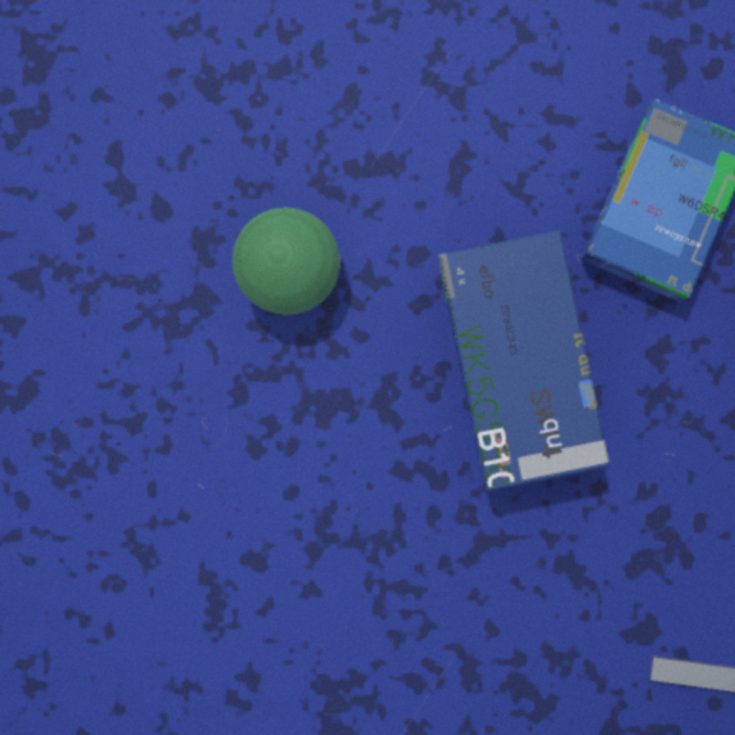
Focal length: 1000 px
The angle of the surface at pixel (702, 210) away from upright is 90 degrees.
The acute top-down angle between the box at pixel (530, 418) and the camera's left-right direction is 79 degrees.
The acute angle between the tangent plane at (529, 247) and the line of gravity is 89 degrees.
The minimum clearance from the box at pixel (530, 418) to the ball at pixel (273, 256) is 3.7 centimetres.
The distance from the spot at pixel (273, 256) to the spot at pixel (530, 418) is 11.0 centimetres.
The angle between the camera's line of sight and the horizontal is 85 degrees.
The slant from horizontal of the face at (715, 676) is 1 degree.
